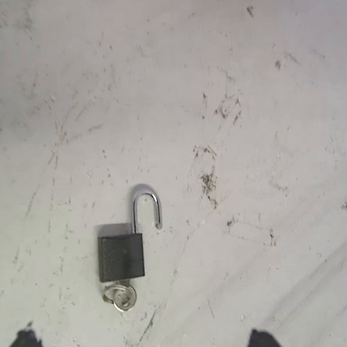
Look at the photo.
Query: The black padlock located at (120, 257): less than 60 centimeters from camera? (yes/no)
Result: yes
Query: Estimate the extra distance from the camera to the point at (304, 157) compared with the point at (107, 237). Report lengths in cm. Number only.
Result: 11
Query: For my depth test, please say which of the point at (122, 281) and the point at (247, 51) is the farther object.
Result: point at (247, 51)
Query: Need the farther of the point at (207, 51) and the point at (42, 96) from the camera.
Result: point at (207, 51)
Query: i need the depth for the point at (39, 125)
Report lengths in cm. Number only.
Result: 27
